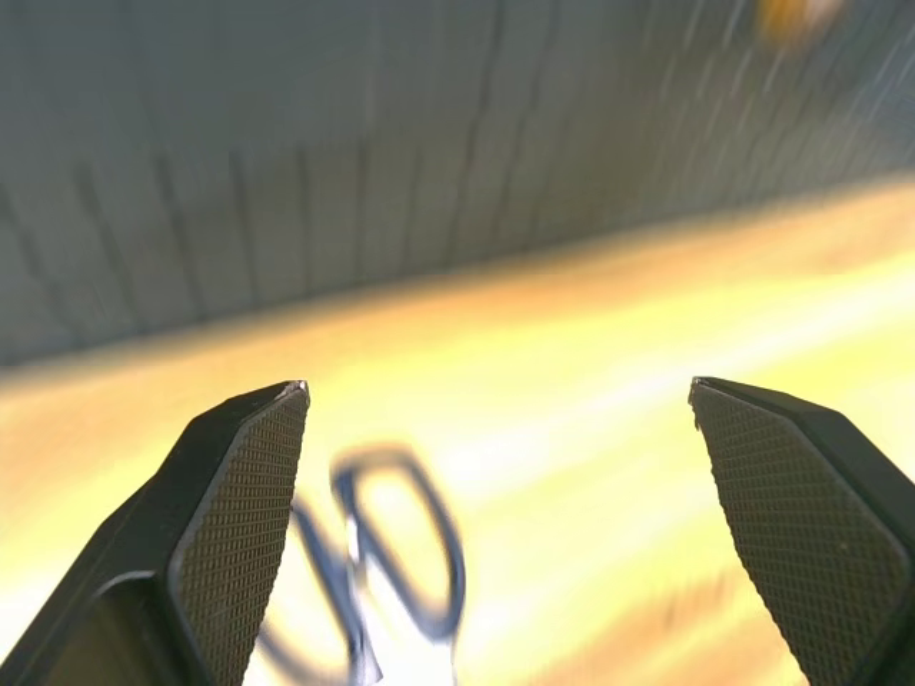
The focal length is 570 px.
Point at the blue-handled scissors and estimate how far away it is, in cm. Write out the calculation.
Location: (423, 663)
Endpoints: (327, 594), (460, 551)
Size in the image = sqrt((460 - 327)**2 + (594 - 551)**2) = 140 px
Real size ~ 5.1 cm
Distance = focal length * real size / size in the image = 570 * 5.1 / 140 = 20.8 cm
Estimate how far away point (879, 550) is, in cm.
6.1
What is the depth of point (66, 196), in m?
0.19
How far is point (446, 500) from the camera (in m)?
0.23
